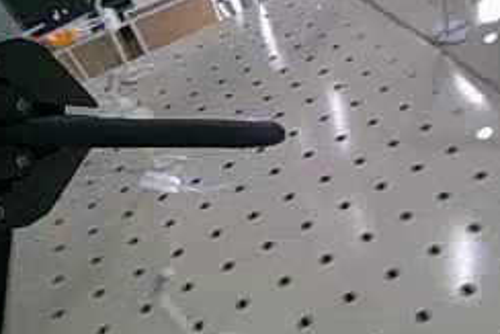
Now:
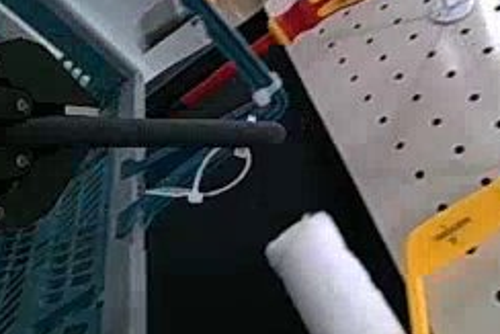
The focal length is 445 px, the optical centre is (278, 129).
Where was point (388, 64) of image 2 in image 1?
[91, 215]
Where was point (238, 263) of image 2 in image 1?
out of view
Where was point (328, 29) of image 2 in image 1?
hidden
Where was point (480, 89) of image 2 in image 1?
[147, 264]
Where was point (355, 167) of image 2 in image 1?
[12, 331]
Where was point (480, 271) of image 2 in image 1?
out of view
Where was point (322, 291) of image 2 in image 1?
out of view
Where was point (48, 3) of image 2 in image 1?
out of view
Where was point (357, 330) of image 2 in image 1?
out of view
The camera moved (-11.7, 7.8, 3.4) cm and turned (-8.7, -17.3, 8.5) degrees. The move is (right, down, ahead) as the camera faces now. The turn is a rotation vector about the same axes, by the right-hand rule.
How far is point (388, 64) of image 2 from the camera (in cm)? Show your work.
In image 1: (91, 215)
Lens distortion: small
Corrected for the turn = (91, 215) rotated by (8.7, 17.3, -8.5) degrees = (245, 157)
Parallax in x = 245 - 388 = -143 px
Pixels from centre = 245 - 278 = -33 px
Depth = (focal length * move right - pixels from centre * move ahead) / parallax = (445 * (-11.7) - (-33) * 3.4) / (-143) = (-5206.5 - (-112.2)) / (-143) = -5094.3 / (-143) = 35.6 cm
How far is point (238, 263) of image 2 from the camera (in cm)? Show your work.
In image 1: out of view, so can't triangulate
Depth by eye ≈ 34.0 cm
